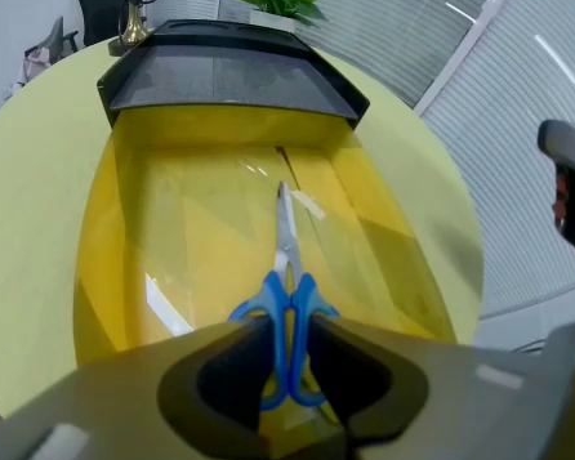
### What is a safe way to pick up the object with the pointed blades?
Grip it by the handles

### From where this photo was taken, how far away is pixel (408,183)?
25.1 cm.

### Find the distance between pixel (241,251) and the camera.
13.1 cm.

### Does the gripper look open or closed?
Nearly closed, with a small gap

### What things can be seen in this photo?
Blue-handled scissors in a yellow tray with a dark end, on a round table with a green plant and a brass-coloured object behind.

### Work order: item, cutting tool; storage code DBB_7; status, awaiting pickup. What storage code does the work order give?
DBB_7

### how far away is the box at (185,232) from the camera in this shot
12.4 cm.

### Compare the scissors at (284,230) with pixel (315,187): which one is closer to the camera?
The scissors at (284,230).

